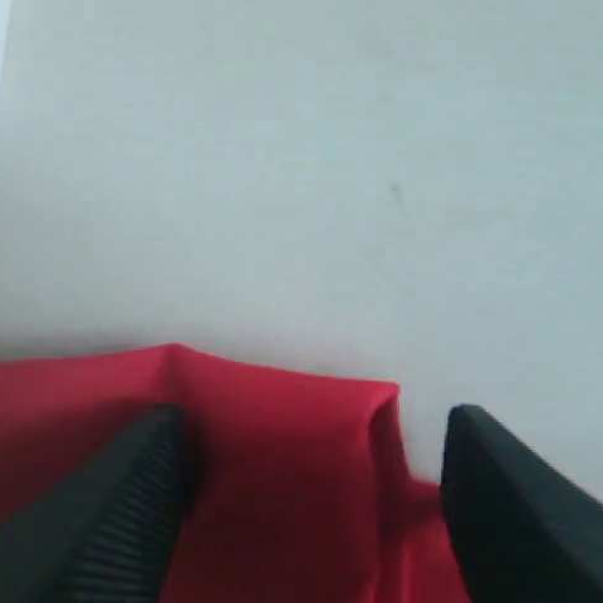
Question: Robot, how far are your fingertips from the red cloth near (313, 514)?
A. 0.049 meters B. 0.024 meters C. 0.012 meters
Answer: C

